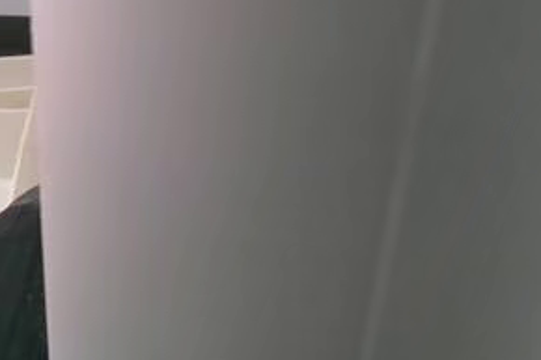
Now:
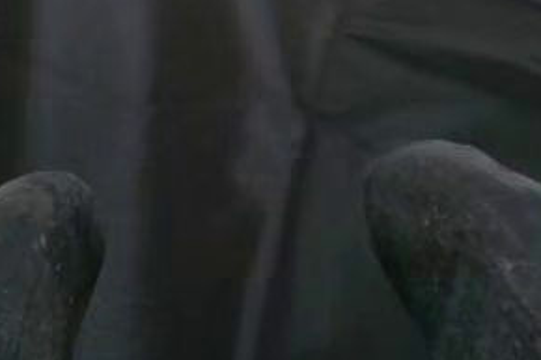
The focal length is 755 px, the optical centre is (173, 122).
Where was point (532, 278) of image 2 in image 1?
on the gripper
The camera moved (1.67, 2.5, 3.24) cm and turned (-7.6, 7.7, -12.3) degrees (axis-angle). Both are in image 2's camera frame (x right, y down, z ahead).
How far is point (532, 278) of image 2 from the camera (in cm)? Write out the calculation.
Match in image 1: it moves with the camera, so can't triangulate
Estimated depth ≈ 6.4 cm
